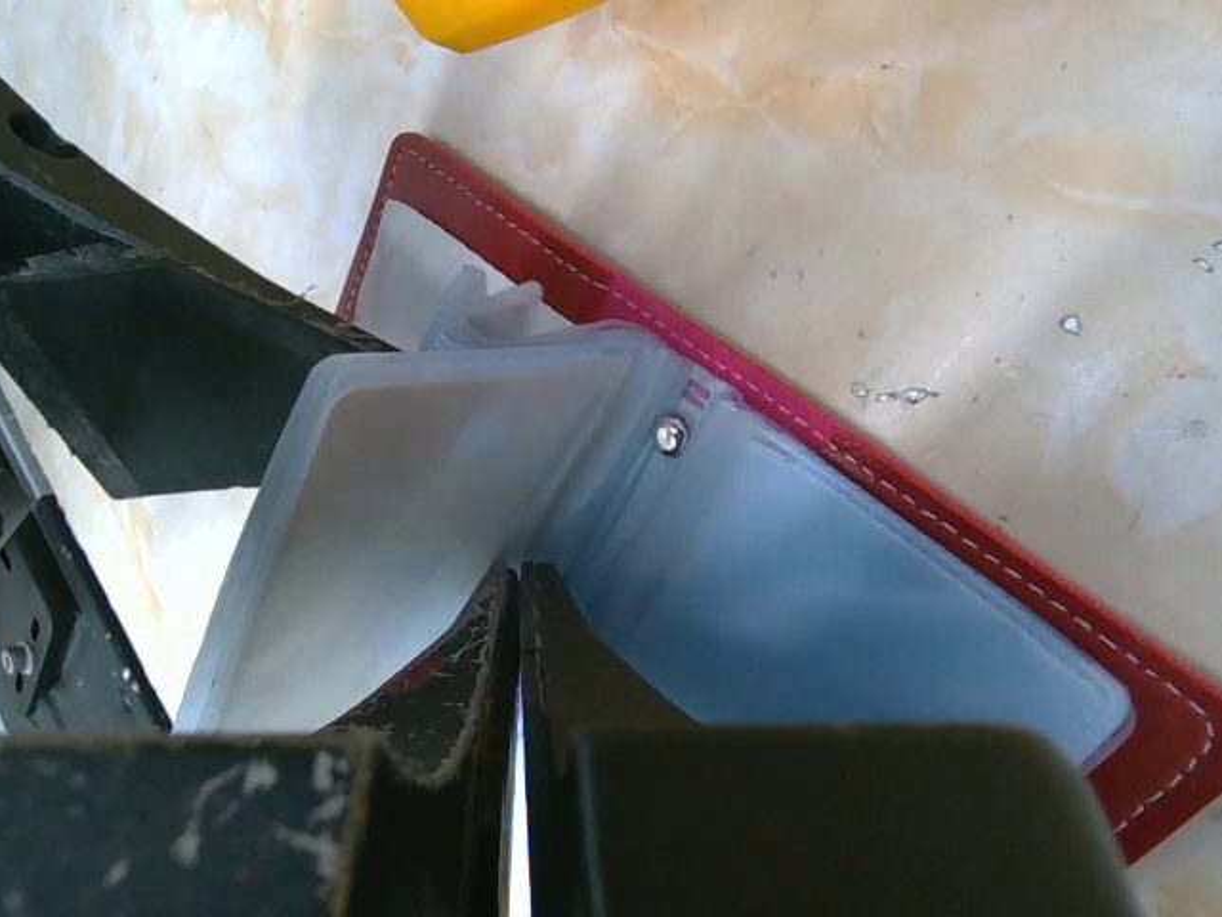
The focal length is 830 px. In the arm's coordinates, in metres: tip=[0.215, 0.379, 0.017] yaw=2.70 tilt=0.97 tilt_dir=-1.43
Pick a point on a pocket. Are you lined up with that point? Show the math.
Pocket: at (388, 478)
Where the gripper would land, going straight down: (547, 571)
Offset right in the picture ~ 0.007 m (measured parallel to the ground, though from here the point appears left of the landing spot)
Offset up in the picture ~ 0.022 m
Picture right, in the arm's axes = (cos(yaw), sin(yaw)) = (cos(2.70), sin(2.70)) = (-0.904, 0.427)
Picture up, in the arm's axes = (-sin(yaw), cos(yaw)) = (-0.427, -0.904)
Move = offset right * picture right + offset up * picture up = 0.007 * (-0.904, 0.427) + 0.022 * (-0.427, -0.904) = (-0.016, -0.017) m
Goal = tip + move = (0.215, 0.379) + (-0.016, -0.017) = (0.199, 0.362) m
Length of the move = sqrt((-0.016)**2 + (-0.017)**2) = 0.023 m
Lined up (within 0.02 m)? 0.023 >= 0.02, so no
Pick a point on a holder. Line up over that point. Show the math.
Holder: at (978, 554)
Where the gripper would land, going straight down: (547, 571)
Offset right in the picture ~ 0.073 m
Offset up in the picture ~ 0.014 m
Picture right, in the arm's axes = (cos(yaw), sin(yaw)) = (cos(2.70), sin(2.70)) = (-0.904, 0.427)
Picture up, in the arm's axes = (-sin(yaw), cos(yaw)) = (-0.427, -0.904)
Move = offset right * picture right + offset up * picture up = 0.073 * (-0.904, 0.427) + 0.014 * (-0.427, -0.904) = (-0.072, 0.019) m
Goal = tip + move = (0.215, 0.379) + (-0.072, 0.019) = (0.143, 0.398) m
Length of the move = sqrt((-0.072)**2 + 0.019**2) = 0.074 m
Already lined up (within 0.02 m)? 0.074 >= 0.02, so no
